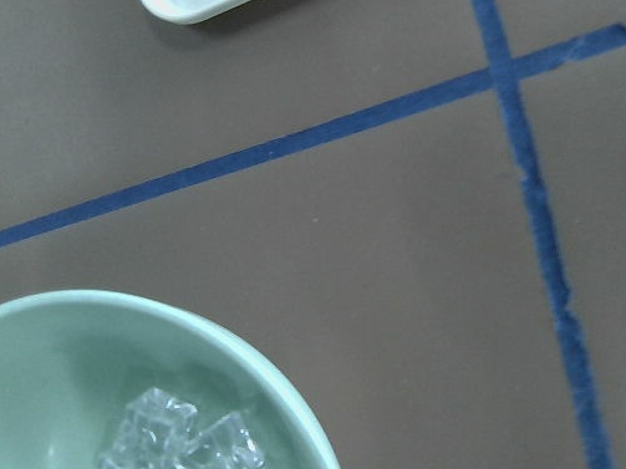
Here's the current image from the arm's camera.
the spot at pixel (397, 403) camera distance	26.8 cm
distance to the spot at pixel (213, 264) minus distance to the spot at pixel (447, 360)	4.3 cm
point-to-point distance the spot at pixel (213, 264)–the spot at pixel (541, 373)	16.6 cm
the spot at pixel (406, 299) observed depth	26.8 cm
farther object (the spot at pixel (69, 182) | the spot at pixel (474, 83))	the spot at pixel (69, 182)
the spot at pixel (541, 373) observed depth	24.7 cm
